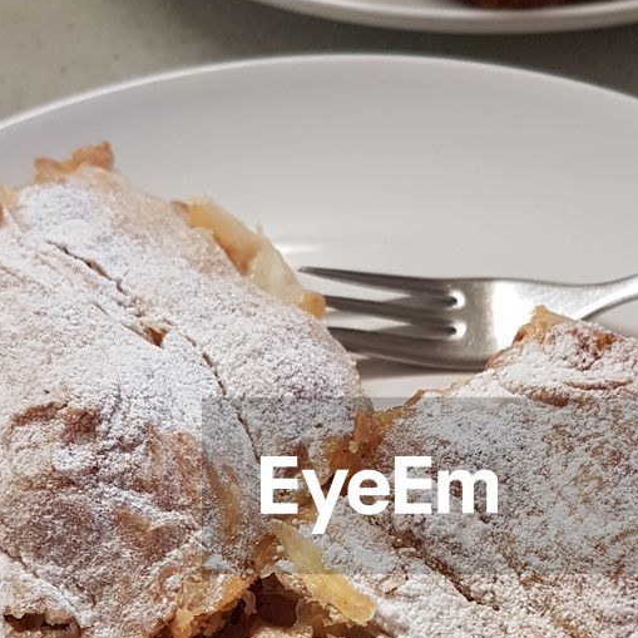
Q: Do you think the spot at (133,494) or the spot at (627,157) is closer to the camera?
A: spot at (133,494)
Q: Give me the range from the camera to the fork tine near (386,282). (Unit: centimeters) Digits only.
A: 47.5
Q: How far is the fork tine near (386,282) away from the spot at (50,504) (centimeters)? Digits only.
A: 10.9
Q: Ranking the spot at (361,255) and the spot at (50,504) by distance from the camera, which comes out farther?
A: spot at (361,255)
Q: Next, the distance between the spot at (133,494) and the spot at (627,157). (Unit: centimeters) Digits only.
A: 16.1
